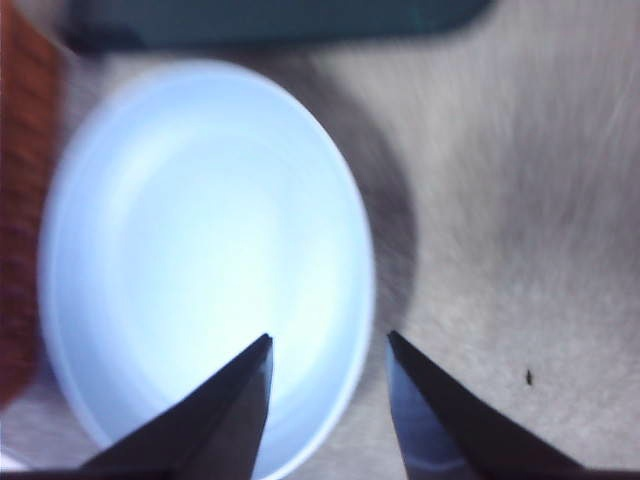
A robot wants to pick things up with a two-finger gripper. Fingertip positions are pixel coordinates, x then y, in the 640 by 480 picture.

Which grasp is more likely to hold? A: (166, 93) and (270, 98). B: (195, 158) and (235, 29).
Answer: B

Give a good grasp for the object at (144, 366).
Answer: [[193, 133], [204, 58]]

